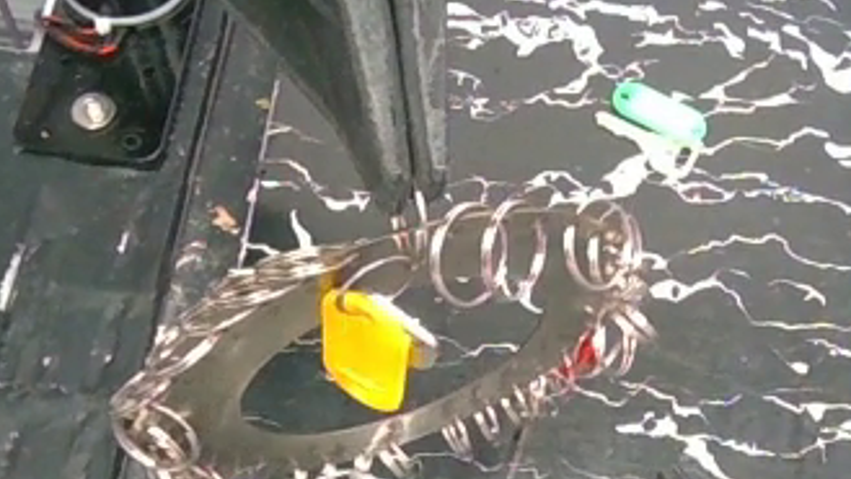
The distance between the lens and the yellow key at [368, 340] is 0.220 meters.
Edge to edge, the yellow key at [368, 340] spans 0.022 meters.
